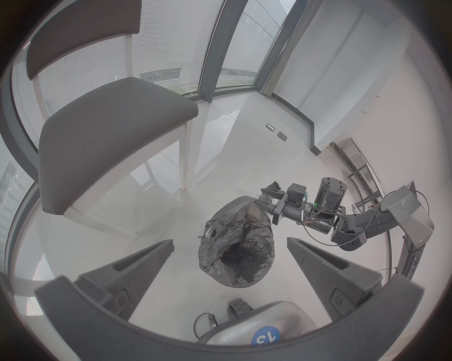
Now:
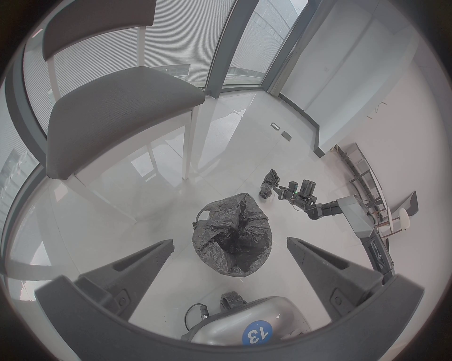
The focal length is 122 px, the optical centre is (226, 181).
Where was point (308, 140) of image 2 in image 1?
[304, 139]
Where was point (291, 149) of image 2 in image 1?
[287, 149]
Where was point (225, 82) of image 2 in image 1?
[218, 85]
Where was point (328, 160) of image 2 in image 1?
[324, 157]
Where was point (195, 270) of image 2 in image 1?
[200, 279]
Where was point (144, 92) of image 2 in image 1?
[134, 108]
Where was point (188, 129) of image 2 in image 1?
[183, 142]
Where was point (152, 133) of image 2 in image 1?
[146, 152]
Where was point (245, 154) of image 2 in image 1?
[242, 159]
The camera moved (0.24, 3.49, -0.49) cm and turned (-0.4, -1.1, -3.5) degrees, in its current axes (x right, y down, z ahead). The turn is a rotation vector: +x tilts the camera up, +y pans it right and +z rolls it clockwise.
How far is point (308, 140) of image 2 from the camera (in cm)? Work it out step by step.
Same point in image 1: (304, 139)
Lens distortion: too large to triangulate
Depth by eye ≈ 151.1 cm
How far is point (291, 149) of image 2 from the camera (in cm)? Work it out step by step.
Same point in image 1: (287, 149)
Lens distortion: too large to triangulate
Depth by eye ≈ 116.9 cm
